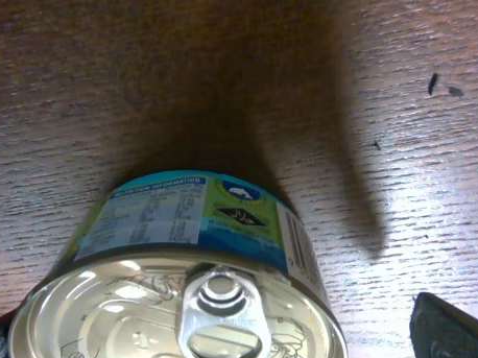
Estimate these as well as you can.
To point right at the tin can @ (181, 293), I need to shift 12 mm left and 22 mm up.
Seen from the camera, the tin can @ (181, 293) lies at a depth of 70 mm.
